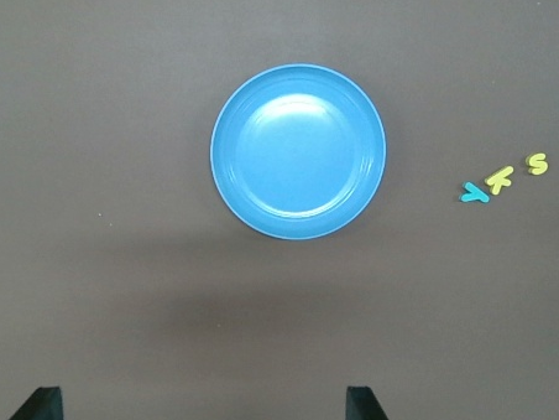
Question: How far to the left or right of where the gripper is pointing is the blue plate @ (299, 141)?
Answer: Right: 83 millimeters

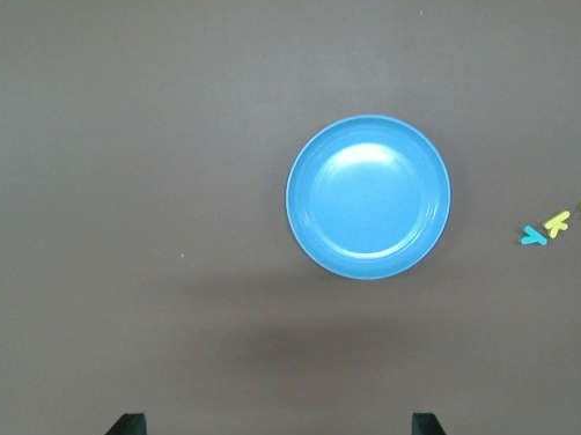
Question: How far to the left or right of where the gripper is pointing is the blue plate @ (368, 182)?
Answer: Right: 83 millimeters

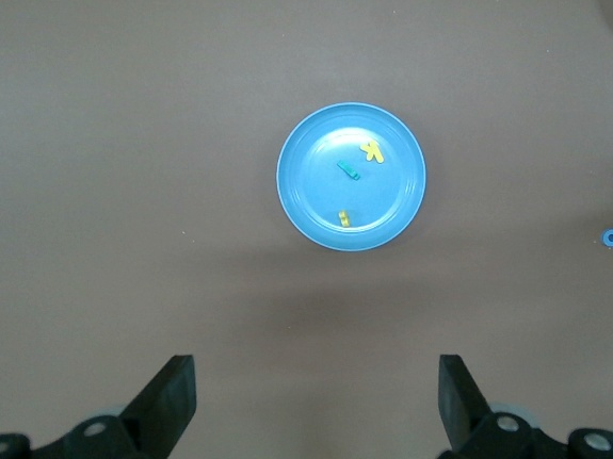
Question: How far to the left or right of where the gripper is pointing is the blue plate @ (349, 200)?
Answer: Right: 16 millimeters

